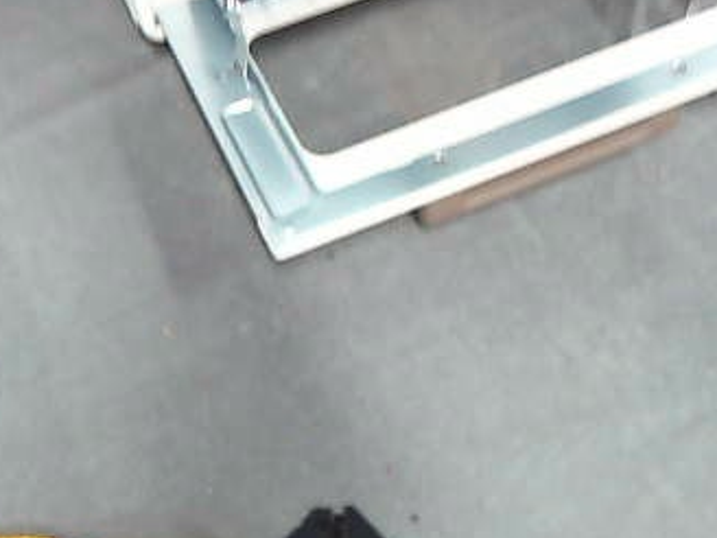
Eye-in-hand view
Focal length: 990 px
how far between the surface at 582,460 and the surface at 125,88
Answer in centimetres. 30
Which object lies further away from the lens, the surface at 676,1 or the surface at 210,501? surface at 676,1
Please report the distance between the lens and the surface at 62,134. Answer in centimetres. 52
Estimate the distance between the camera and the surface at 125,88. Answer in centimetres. 53
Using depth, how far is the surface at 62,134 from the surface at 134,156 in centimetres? 4
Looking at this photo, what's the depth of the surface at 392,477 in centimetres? 42
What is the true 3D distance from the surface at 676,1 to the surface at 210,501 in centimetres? 36
